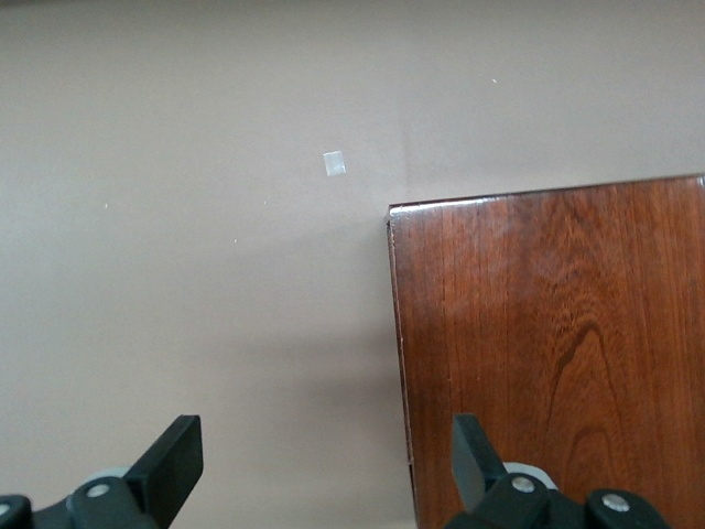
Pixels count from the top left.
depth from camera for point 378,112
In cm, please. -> Roughly 55.0 cm
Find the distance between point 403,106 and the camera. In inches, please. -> Roughly 21.6 in
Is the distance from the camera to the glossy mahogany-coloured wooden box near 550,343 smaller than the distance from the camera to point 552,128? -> Yes
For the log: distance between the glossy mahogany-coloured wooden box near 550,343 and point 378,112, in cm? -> Roughly 35.4 cm
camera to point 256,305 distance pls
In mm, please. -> Roughly 574 mm
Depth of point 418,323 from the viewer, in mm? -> Roughly 356 mm
